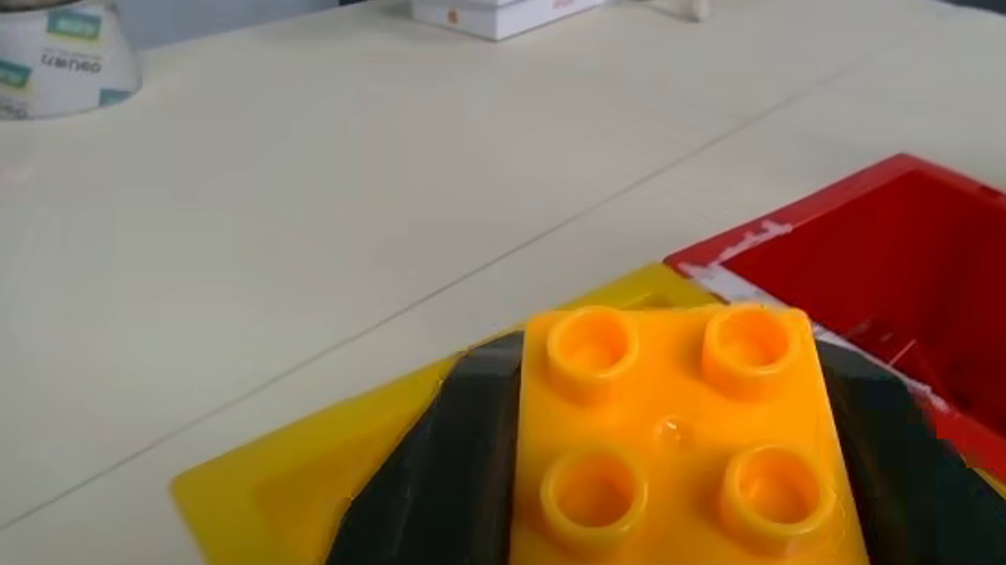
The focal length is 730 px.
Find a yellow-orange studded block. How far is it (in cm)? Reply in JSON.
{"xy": [684, 516], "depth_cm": 6.7}
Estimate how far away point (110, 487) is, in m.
0.216
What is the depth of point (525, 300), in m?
0.299
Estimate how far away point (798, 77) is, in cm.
53.2
